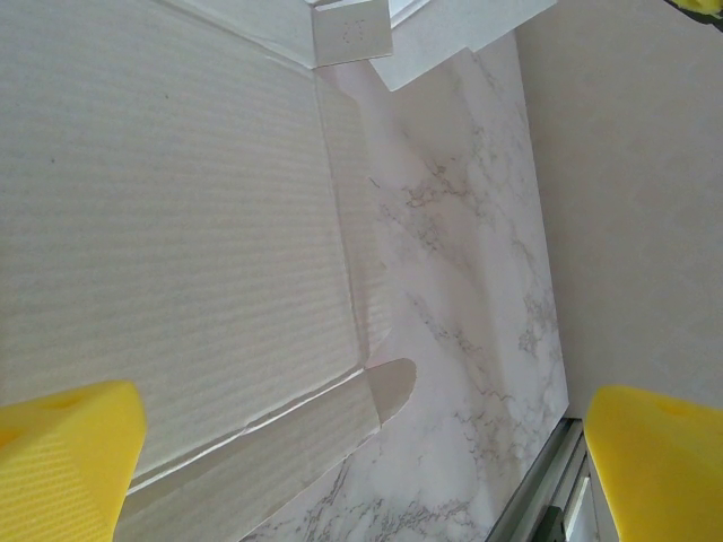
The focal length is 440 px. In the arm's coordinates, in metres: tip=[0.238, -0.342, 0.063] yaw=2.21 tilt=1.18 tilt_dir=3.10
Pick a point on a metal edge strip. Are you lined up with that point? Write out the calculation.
Metal edge strip: at (552, 486)
Going straight down, the gripper lands at: (205, 402)
Offset right in the picture ≈ 0.405 m
Offset up in the picture ≈ -0.078 m
Picture right, in the arm's axes = (cos(yaw), sin(yaw)) = (cos(2.21), sin(2.21)) = (-0.597, 0.803)
Picture up, in the arm's axes = (-sin(yaw), cos(yaw)) = (-0.803, -0.597)
Move = offset right * picture right + offset up * picture up = 0.405 * (-0.597, 0.803) + (-0.078) * (-0.803, -0.597) = (-0.179, 0.372) m
New position = tip + move = (0.238, -0.342) + (-0.179, 0.372) = (0.059, 0.030) m
Length of the move = sqrt((-0.179)^2 + 0.372^2) = 0.413 m
Lined up (within 0.02 m)? 0.413 >= 0.02, so no
